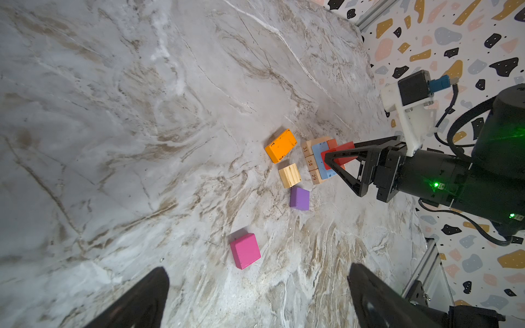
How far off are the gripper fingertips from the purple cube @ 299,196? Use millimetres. 214 millimetres.
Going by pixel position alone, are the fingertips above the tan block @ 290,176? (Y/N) N.
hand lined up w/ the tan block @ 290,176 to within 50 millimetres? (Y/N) N.
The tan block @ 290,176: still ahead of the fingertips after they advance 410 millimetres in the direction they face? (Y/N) N.
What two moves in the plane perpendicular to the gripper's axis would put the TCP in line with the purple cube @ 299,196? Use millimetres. 66 millimetres to the right / 79 millimetres down.
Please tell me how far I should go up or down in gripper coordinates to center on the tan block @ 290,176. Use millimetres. 52 millimetres down.
